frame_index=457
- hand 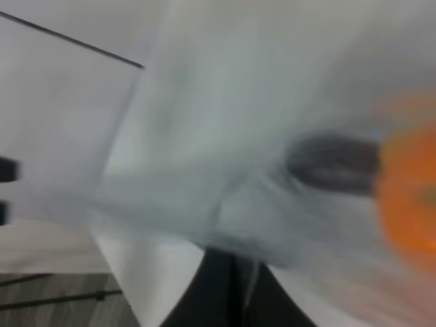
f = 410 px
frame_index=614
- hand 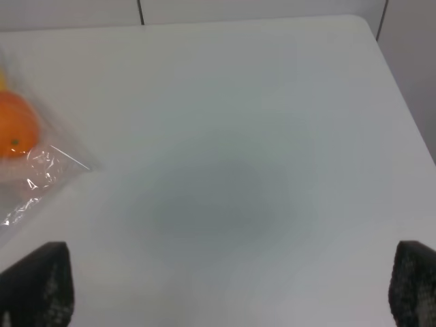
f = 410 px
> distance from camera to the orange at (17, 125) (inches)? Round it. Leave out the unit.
20
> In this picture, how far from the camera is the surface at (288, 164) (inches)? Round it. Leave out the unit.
19
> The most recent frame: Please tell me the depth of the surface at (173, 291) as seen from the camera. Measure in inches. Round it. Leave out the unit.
16
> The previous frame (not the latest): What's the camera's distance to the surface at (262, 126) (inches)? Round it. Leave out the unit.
20
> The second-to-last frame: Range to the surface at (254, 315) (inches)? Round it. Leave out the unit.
3
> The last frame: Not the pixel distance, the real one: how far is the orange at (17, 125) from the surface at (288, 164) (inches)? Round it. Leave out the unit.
13
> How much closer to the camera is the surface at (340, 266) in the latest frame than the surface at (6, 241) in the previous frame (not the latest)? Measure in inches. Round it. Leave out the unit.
39
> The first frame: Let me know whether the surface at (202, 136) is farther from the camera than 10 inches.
Yes
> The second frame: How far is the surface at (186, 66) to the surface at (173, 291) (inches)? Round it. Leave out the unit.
14
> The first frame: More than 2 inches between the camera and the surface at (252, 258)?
Yes
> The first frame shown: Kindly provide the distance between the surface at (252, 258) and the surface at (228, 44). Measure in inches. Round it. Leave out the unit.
21
